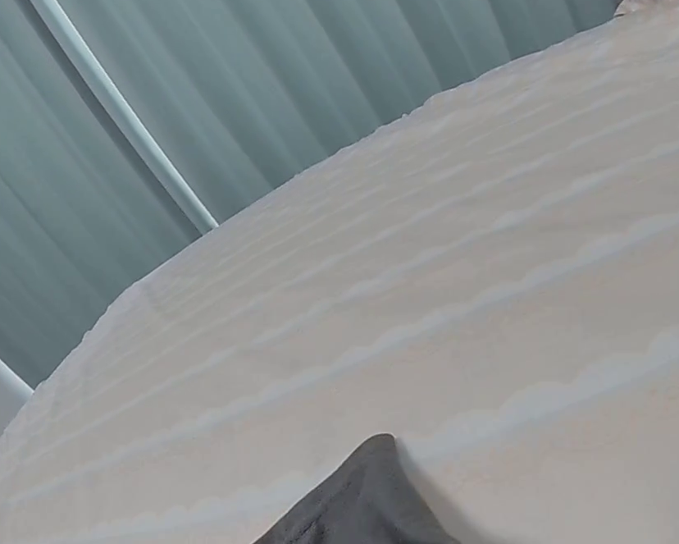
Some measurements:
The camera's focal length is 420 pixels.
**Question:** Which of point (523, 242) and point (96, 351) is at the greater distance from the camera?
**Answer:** point (96, 351)

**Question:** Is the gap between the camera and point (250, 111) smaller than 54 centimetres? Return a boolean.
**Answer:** false

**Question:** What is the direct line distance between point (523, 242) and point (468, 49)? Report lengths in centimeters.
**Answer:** 116.9 centimetres

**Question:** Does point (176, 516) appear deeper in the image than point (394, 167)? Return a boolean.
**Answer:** false

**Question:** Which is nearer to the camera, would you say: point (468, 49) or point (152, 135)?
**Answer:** point (468, 49)

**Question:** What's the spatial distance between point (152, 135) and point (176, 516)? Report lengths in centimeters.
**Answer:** 145.0 centimetres

